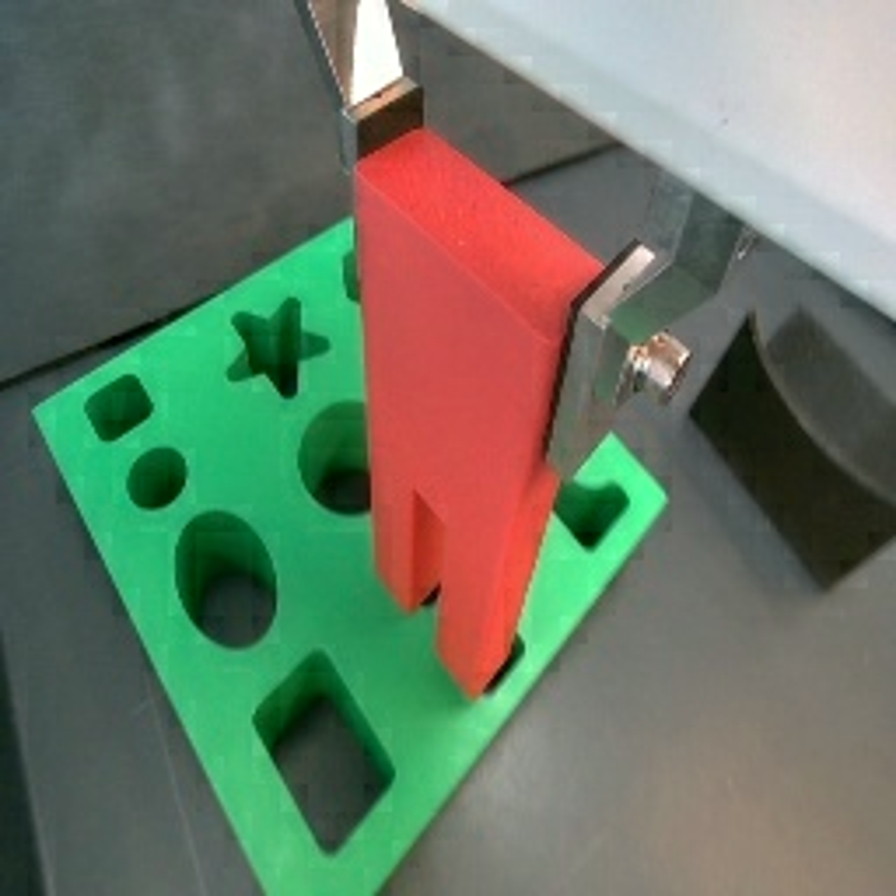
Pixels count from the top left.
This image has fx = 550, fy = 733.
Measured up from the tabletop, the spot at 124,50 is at 9.2 cm.
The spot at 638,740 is 0.0 cm above the tabletop.
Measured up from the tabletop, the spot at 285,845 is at 4.9 cm.
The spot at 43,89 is 8.6 cm above the tabletop.
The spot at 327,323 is 4.9 cm above the tabletop.
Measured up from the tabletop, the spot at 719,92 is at 25.0 cm.
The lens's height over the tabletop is 28.0 cm.
